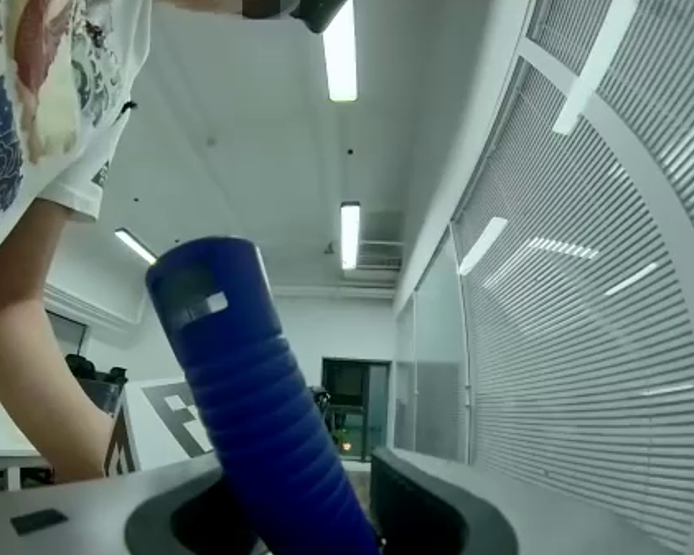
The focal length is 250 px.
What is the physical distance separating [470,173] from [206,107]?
7.815 ft

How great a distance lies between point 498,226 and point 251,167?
8.303ft

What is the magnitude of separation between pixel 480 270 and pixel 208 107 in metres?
2.716

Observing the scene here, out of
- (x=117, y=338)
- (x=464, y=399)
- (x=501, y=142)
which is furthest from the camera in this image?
(x=117, y=338)

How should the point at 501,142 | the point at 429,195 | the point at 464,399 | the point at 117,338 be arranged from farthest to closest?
the point at 117,338 → the point at 429,195 → the point at 464,399 → the point at 501,142

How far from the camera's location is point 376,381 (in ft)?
13.476

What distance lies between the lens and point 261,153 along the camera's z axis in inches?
100.43

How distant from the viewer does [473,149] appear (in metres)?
1.414

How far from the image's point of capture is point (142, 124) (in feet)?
6.479

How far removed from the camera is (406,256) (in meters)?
3.253

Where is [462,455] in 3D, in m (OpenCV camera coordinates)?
(0.763, 1.077, 1.250)

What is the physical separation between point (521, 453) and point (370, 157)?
114.82 inches

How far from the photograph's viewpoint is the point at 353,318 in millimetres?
4574

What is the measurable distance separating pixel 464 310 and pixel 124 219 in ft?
14.238

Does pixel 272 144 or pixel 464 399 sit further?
pixel 272 144

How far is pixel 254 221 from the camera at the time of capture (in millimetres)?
3299

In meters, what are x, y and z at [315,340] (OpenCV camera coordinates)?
(-0.564, 1.135, 4.381)

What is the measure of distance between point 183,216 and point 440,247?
10.554 feet

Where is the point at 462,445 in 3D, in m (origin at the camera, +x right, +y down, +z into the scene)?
(0.758, 1.016, 1.274)

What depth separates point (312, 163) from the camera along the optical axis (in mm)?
2724

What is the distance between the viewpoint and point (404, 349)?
3.153 metres

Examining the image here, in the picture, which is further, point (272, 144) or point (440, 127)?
point (272, 144)

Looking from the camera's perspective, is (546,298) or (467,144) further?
(467,144)
